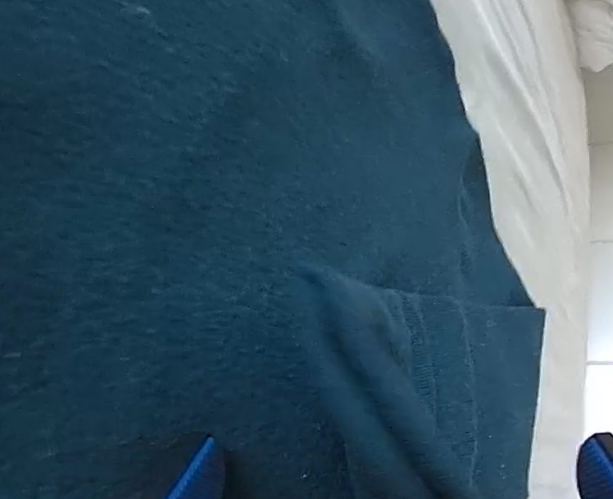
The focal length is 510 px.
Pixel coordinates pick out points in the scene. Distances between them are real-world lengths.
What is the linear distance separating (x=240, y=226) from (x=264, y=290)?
0.061ft

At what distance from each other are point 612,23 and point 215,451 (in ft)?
4.30

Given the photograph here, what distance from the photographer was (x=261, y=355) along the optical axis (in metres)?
0.13

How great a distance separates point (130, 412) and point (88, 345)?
17mm

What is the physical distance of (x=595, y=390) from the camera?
1602mm

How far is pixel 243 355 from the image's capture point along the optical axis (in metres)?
0.13

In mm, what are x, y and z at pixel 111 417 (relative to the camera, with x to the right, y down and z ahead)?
(-44, 35, 101)

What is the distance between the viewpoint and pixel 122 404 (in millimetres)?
104

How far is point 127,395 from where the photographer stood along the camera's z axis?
105mm

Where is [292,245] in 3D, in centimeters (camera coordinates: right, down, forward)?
(-0.4, -0.1, 14.9)

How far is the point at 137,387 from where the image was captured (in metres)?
0.11

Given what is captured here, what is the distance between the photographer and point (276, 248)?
0.473ft

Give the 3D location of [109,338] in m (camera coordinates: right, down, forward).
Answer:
(-0.045, 0.019, 0.106)

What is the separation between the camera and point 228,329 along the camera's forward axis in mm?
127

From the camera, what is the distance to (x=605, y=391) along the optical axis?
5.176ft

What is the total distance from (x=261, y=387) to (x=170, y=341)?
0.03m
